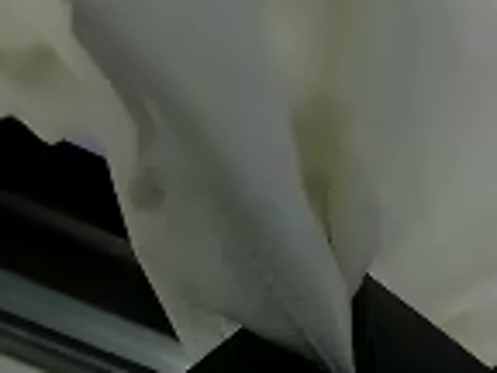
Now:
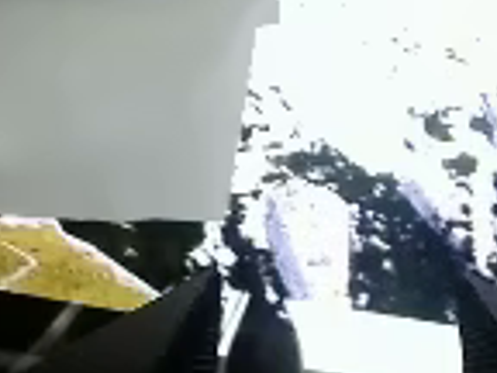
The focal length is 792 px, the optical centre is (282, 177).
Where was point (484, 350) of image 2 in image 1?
on the gripper
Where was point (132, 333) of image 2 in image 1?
on the gripper
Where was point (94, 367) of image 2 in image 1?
on the gripper
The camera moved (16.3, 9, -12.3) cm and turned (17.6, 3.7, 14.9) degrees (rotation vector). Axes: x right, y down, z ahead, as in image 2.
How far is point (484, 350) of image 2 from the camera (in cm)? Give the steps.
Same point in image 1: it moves with the camera, so can't triangulate
Estimated depth ≈ 15.4 cm
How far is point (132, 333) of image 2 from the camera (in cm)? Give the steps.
Same point in image 1: it moves with the camera, so can't triangulate
Estimated depth ≈ 13.1 cm
